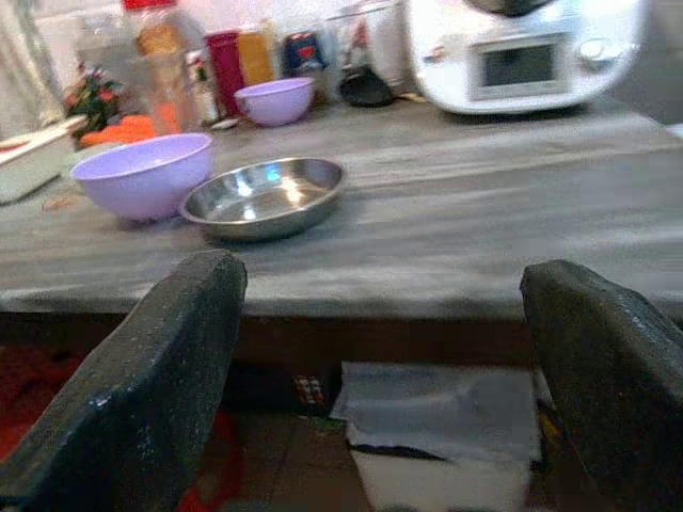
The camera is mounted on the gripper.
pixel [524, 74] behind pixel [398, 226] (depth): 19.7cm.
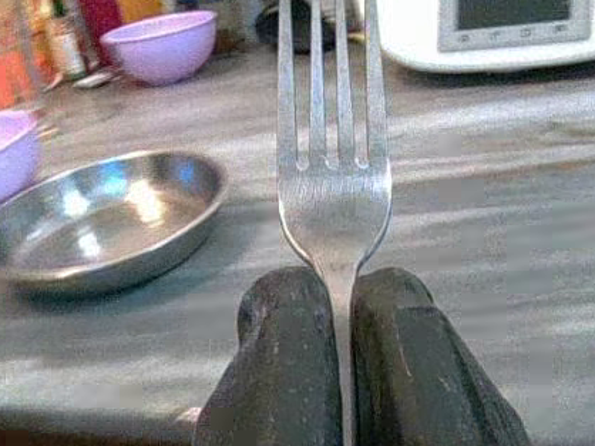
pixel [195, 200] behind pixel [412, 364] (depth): 30.0cm.
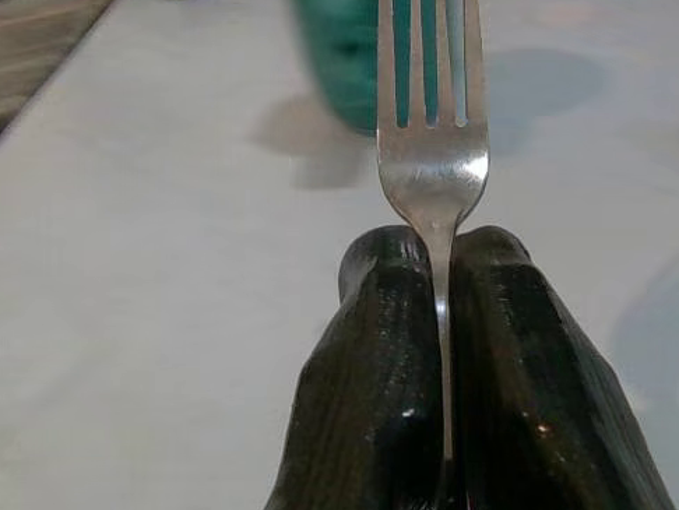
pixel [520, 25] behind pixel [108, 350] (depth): 15.6cm.
